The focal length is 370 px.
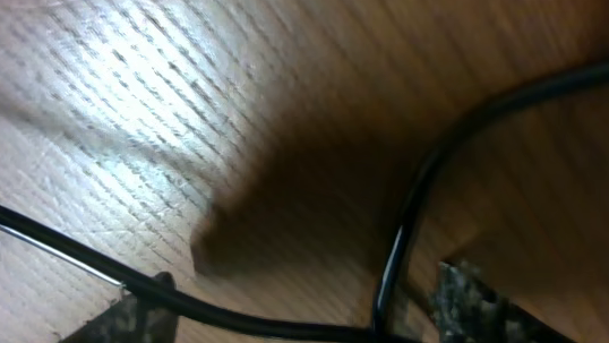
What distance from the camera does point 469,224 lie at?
0.286 ft

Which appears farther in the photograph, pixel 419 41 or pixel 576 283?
pixel 576 283

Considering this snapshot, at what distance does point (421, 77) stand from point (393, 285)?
2.14 inches

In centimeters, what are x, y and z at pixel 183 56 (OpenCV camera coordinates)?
(-2.5, -2.4, 7.5)

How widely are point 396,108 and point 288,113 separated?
2.3 cm

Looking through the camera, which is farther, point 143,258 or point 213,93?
point 143,258

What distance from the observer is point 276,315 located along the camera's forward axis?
10.8cm

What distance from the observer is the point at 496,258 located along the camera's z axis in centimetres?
9.1

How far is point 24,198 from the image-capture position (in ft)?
0.317

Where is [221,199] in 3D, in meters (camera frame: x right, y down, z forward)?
(-0.021, 0.007, 0.091)

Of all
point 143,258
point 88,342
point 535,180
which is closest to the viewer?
point 88,342

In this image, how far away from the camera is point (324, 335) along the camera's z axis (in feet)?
0.347

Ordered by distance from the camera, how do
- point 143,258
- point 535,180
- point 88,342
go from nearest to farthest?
point 88,342 < point 535,180 < point 143,258

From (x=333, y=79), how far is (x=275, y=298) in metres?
0.064

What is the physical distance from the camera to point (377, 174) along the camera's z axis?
0.274 feet

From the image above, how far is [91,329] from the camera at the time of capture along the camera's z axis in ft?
0.208

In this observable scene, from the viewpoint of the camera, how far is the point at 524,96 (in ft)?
0.236

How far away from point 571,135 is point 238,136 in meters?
0.069

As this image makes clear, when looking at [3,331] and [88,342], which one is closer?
[88,342]

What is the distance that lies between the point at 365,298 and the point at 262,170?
0.154 feet

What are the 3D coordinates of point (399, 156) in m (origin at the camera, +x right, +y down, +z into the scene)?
(0.021, -0.003, 0.081)

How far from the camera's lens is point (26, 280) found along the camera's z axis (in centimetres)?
11.2
